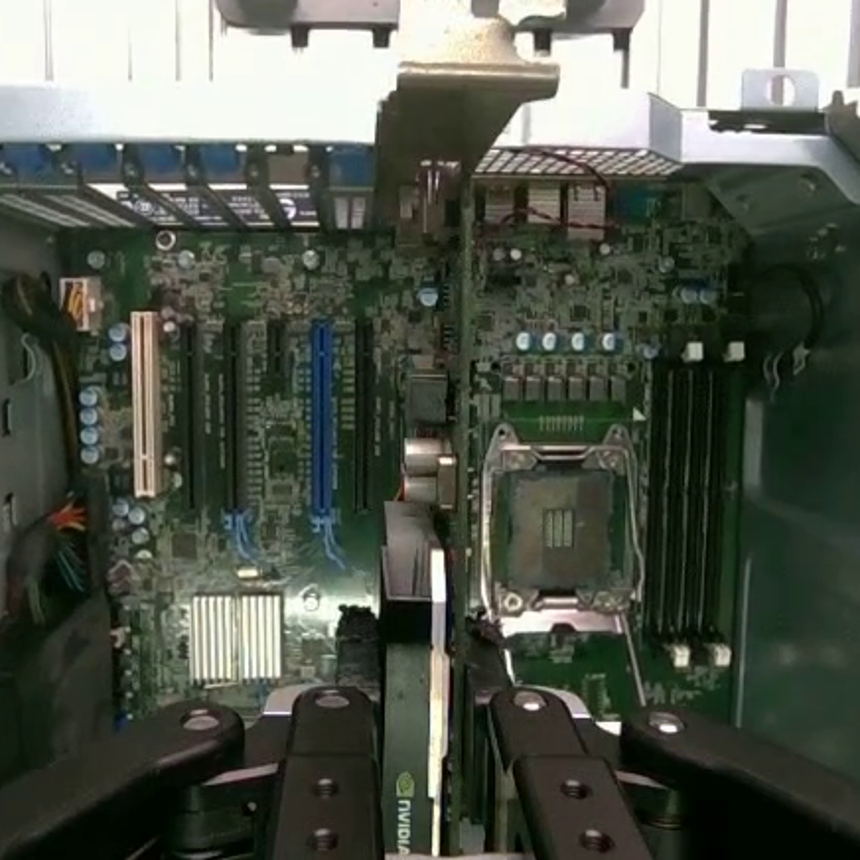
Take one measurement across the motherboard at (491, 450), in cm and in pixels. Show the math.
Physical span ≈ 31.7 cm
Edge pixels: (79, 450), (736, 450)
Span in the image = 736 - 79 = 657 px
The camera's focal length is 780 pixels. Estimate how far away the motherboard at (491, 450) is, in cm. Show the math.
Depth = focal length × physical span / span in the image = 780 × 31.7 / 657 = 37.6 cm
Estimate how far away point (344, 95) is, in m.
0.215
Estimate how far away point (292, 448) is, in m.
0.373
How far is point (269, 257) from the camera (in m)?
0.366
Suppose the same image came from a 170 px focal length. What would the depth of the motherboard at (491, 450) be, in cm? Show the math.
Depth = focal length × physical span / span in the image = 170 × 31.7 / 657 = 8.2 cm
